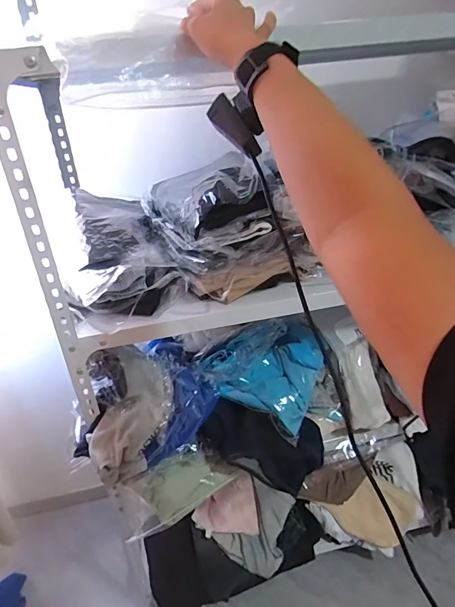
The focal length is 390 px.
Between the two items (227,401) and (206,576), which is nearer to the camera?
(227,401)

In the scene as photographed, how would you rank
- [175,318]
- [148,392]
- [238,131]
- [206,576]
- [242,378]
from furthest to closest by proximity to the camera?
[206,576]
[242,378]
[148,392]
[175,318]
[238,131]

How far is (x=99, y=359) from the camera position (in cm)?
72.9

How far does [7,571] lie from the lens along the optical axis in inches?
49.77

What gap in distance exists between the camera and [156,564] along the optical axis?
1.107 meters

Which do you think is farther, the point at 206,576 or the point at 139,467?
the point at 206,576

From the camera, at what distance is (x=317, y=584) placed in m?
1.170

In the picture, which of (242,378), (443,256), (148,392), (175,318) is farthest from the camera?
(242,378)

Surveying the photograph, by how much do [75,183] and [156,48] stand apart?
51.4cm

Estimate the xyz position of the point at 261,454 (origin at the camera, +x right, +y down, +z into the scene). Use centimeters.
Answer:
(7.4, 32.4, 83.3)

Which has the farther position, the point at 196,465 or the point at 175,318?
the point at 196,465

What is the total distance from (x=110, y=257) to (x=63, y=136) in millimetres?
377

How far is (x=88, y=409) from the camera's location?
72.9 cm

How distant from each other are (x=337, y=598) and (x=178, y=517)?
0.674m

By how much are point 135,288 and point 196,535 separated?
80.9cm

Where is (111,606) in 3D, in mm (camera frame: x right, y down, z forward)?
(-364, 949, 1210)

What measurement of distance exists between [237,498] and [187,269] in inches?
32.46

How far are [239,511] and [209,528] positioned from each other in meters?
0.101

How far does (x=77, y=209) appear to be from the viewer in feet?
2.617

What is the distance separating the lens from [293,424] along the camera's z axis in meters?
0.833

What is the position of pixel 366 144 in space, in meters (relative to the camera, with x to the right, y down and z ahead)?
(0.103, -0.118, 0.290)

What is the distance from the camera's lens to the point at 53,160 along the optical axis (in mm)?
855

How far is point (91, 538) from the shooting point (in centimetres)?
135.6
